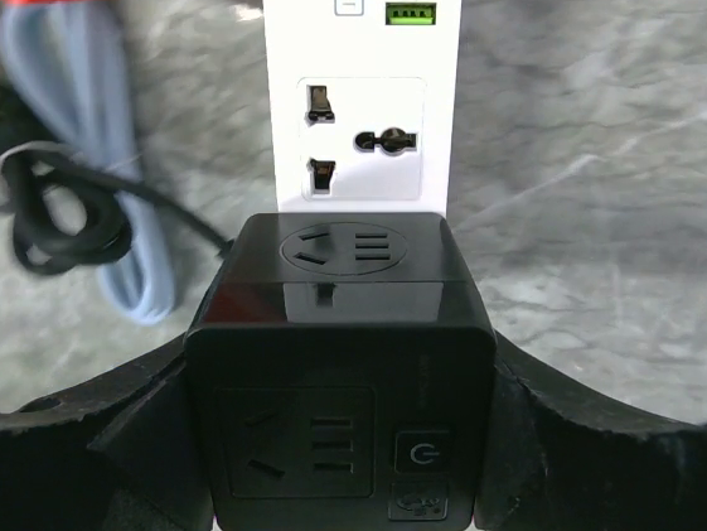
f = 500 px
the point at 349,44 depth value (cm)	12.1
foreground pick, the point at 247,29 vs the point at 408,464	point at 408,464
range the point at 408,464 to the point at 197,502 (cm)	4.6
depth reading for the point at 677,173 (cm)	16.2
depth reading for the point at 289,77 (cm)	12.6
the point at 197,502 observed depth (cm)	10.6
direct distance the point at 247,29–the point at 677,173 (cm)	17.5
